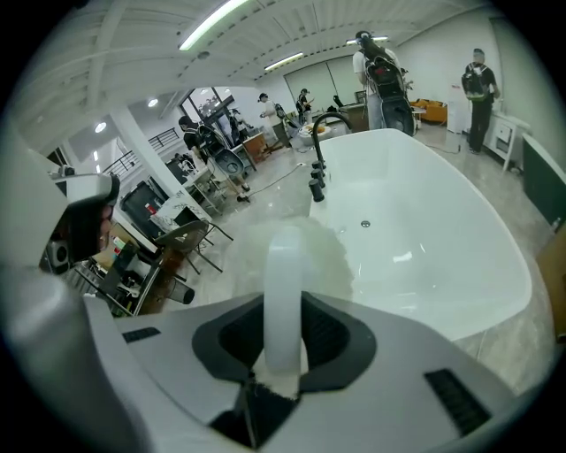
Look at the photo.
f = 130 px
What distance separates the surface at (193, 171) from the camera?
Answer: About 220 cm
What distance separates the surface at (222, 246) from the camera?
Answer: About 160 cm
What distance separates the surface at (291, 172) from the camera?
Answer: About 229 cm
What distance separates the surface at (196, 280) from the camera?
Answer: About 136 cm
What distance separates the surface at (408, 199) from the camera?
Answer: About 77 cm
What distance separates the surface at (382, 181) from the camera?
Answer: About 105 cm
